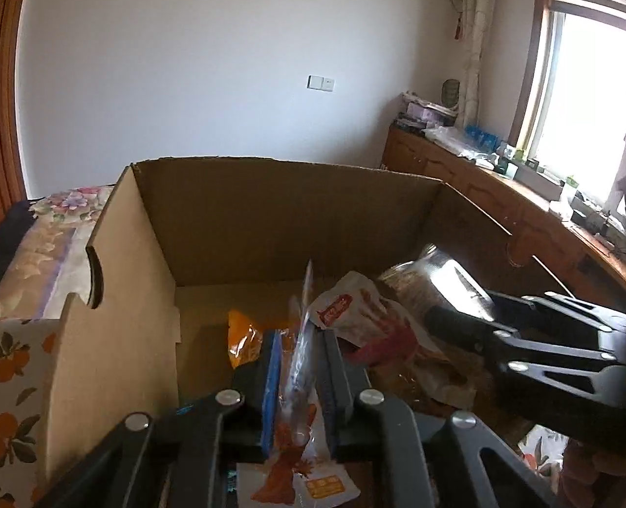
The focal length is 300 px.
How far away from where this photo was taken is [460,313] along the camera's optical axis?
0.142m

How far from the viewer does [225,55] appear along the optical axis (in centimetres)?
138.0

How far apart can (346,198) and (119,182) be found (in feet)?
0.625

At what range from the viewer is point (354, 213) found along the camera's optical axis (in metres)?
0.286

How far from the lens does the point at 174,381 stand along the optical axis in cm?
18.0

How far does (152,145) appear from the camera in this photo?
152.8 cm

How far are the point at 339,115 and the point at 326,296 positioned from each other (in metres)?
1.849

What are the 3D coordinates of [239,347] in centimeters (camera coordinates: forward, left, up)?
(20.5, 5.3, -6.8)

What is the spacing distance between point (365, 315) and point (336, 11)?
192.8cm

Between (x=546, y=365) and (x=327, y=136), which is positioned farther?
(x=327, y=136)

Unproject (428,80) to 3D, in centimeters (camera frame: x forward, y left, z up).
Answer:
(186.6, -88.2, 130.8)

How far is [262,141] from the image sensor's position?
1787 millimetres

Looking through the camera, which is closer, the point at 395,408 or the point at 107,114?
the point at 395,408

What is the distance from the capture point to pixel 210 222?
0.787 feet

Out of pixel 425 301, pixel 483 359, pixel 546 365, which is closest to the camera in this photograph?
pixel 546 365

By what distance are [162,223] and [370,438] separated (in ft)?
0.732

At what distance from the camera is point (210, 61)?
4.496ft
